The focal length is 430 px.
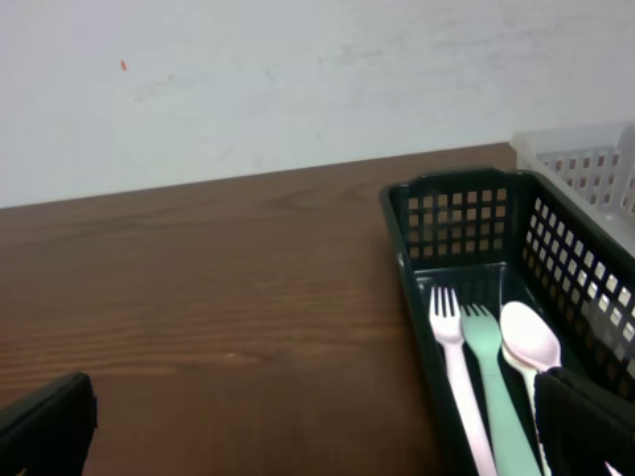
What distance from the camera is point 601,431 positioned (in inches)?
2.67

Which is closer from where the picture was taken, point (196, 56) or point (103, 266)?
point (103, 266)

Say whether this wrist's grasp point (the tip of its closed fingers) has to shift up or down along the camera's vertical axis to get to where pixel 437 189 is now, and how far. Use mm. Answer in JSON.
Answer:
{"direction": "up", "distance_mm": 72}

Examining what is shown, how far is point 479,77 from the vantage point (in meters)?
0.554

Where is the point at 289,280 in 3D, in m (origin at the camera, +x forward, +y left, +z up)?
(0.396, 0.026, -0.040)

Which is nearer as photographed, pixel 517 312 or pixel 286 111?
pixel 517 312

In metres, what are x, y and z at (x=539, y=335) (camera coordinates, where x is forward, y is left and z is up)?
(0.286, -0.150, -0.066)

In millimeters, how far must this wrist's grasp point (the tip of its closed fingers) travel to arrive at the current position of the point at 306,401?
202

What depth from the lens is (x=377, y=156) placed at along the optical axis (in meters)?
0.606

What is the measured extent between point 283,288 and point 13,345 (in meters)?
0.231

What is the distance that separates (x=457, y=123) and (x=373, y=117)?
11.7 cm

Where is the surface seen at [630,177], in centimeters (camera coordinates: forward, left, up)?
(39.4, -29.4, 5.7)

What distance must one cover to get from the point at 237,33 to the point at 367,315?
37.1cm

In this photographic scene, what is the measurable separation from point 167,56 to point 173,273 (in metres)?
0.272

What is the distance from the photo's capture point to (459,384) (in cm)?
27.2

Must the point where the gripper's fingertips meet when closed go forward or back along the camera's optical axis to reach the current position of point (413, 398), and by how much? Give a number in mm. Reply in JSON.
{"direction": "forward", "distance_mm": 180}

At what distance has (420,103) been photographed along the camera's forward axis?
56.8 centimetres

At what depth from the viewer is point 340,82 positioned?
21.51 inches

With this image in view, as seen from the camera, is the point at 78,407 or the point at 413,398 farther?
the point at 413,398

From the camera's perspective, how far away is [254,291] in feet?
1.275

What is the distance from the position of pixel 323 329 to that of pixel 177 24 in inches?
15.64

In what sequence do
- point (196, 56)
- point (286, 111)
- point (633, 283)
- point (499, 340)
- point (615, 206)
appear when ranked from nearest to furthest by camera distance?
point (633, 283), point (499, 340), point (615, 206), point (196, 56), point (286, 111)

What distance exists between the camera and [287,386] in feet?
0.969

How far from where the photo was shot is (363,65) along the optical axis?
53.7 cm

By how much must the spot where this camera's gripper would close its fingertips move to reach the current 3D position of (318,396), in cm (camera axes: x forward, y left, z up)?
(19.1, 0.1, -7.2)

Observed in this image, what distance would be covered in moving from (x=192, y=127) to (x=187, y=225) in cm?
14.4

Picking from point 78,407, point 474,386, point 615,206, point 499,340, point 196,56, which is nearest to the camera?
point 78,407
